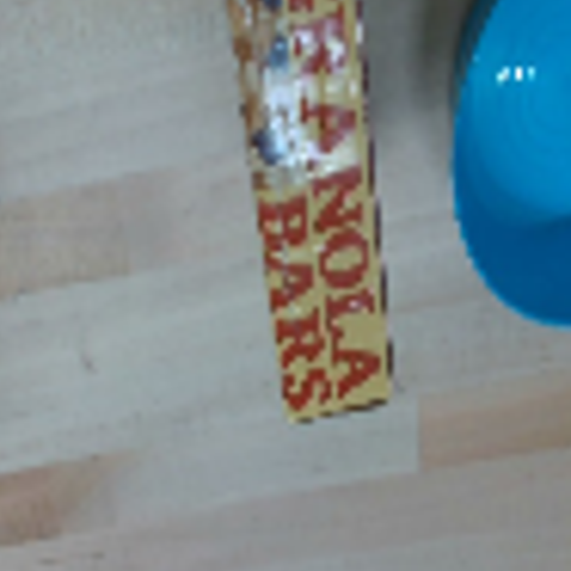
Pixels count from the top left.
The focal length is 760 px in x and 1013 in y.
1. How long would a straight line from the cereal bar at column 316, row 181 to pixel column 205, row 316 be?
16.3 cm
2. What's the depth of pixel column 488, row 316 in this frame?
38.5 cm
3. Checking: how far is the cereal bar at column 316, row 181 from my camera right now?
22.6 cm
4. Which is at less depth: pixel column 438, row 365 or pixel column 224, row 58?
pixel column 224, row 58
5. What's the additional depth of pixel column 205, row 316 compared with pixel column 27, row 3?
5.4 cm
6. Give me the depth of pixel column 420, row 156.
35.5 cm
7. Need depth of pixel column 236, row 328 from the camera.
38.0 cm
